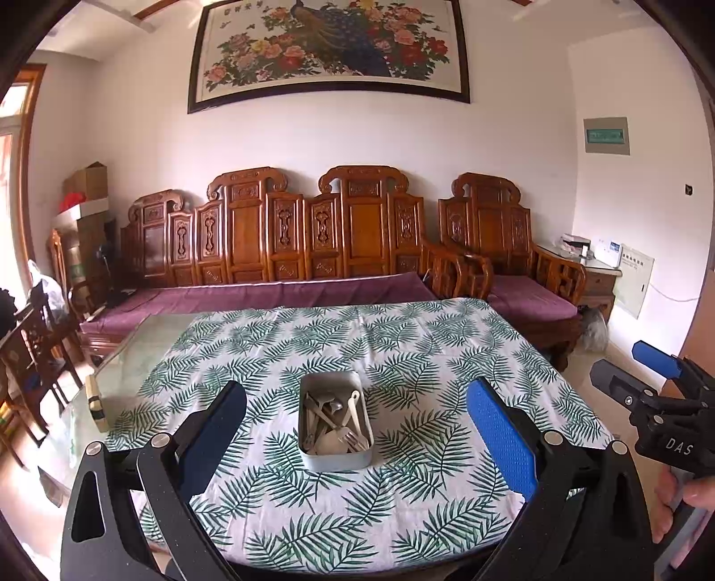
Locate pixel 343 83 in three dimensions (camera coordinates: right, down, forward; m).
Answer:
(-0.081, -1.306, 1.244)

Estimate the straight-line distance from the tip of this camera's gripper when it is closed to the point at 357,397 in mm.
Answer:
441

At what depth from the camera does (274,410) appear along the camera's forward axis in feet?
1.72

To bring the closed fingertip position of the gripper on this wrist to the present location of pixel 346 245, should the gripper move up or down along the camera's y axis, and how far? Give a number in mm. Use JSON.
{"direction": "up", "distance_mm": 373}

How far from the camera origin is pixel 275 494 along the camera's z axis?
348mm

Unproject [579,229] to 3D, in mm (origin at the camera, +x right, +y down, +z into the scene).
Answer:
(1783, -594, 1605)

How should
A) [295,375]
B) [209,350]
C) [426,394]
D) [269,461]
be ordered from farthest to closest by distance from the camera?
[209,350] > [295,375] > [426,394] > [269,461]

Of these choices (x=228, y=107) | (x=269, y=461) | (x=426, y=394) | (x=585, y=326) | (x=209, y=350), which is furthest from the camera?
(x=585, y=326)

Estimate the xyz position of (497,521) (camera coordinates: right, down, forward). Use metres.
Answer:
(0.214, 0.331, 0.279)

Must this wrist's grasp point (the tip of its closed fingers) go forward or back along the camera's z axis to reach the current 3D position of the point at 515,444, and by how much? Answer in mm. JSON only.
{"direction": "back", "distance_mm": 58}

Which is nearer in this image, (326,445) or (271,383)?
(326,445)

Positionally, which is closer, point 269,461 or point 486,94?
point 269,461

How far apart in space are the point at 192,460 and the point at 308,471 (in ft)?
1.32

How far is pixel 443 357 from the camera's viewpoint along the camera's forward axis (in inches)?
27.16

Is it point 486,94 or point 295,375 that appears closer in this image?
point 295,375

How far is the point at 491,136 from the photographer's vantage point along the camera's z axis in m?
1.41

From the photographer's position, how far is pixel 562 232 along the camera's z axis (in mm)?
1674

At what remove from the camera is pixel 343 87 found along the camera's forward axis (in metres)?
1.25

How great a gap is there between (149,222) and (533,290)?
247.9 cm

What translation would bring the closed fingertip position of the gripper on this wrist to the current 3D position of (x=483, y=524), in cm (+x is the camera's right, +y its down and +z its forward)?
(18.9, 29.6, 14.9)

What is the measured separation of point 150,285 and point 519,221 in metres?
2.56

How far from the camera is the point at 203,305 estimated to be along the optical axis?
1247 millimetres

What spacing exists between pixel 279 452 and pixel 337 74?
181.3 cm

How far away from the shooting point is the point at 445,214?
1558 millimetres

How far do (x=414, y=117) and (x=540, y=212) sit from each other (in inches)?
44.23

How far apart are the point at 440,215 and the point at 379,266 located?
0.50 meters

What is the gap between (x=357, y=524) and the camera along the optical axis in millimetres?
306
